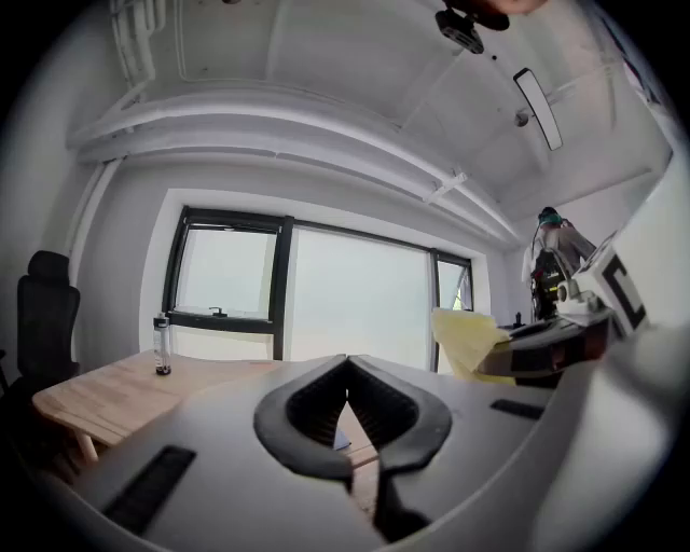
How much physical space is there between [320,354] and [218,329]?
84.3cm

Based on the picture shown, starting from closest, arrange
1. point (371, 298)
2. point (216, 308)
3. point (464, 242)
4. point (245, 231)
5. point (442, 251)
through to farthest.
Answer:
point (216, 308) < point (245, 231) < point (371, 298) < point (464, 242) < point (442, 251)

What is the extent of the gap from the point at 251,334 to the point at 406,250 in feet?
5.84

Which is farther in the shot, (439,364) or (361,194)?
(439,364)

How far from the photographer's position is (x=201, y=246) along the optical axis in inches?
42.48

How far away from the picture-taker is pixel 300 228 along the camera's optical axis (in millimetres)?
1389

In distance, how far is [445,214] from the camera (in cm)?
153.6

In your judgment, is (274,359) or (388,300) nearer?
(274,359)

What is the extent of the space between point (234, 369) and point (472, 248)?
2688mm

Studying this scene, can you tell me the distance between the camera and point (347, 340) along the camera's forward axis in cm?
140.2

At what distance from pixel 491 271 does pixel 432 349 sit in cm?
148.8

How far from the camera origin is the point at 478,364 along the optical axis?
0.360 feet

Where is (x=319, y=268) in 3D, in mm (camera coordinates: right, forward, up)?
(-218, 1429, 57)

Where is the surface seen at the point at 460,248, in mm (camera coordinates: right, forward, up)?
(1511, 1834, 349)

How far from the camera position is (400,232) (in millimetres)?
1547

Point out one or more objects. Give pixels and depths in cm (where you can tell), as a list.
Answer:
- notebook [337,440]
- cloth [466,341]: 12.4 cm

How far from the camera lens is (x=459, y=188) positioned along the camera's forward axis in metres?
1.09

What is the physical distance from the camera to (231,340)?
41.75 inches
